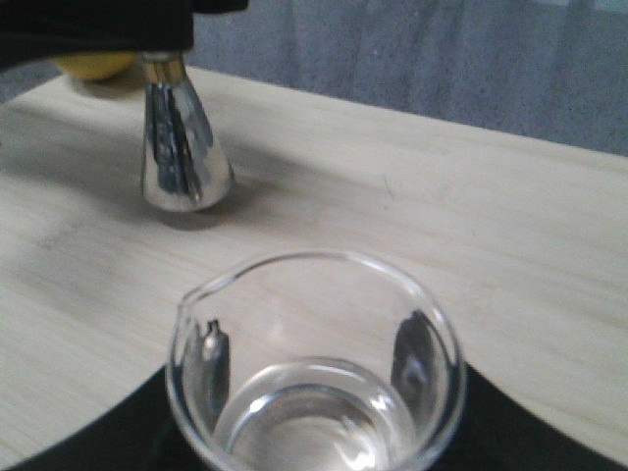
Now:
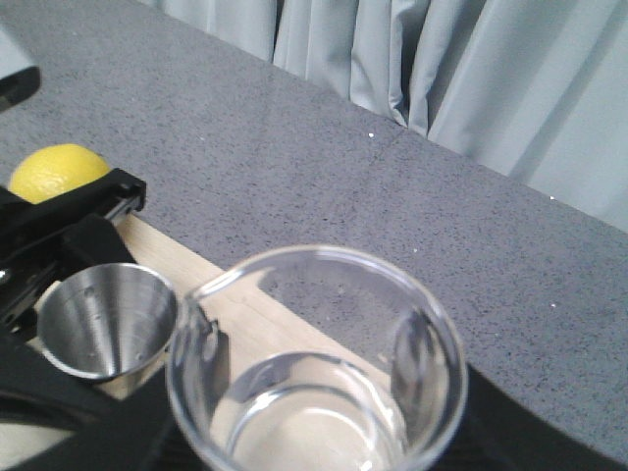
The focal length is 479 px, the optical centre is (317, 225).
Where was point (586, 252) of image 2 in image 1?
out of view
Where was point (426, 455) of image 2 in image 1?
on the gripper
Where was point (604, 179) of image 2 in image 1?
out of view
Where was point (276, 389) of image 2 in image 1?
moved
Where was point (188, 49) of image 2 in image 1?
out of view
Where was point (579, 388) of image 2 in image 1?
out of view
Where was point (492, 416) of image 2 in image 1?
on the gripper
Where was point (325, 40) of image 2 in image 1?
out of view
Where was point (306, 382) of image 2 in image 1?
moved
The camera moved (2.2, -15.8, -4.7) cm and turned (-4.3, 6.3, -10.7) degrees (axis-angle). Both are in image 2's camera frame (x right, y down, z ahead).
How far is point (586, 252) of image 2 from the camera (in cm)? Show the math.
Match in image 1: out of view, so can't triangulate
Estimated depth ≈ 48.9 cm
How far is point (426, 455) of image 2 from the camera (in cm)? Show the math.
Match in image 1: it moves with the camera, so can't triangulate
Estimated depth ≈ 7.6 cm
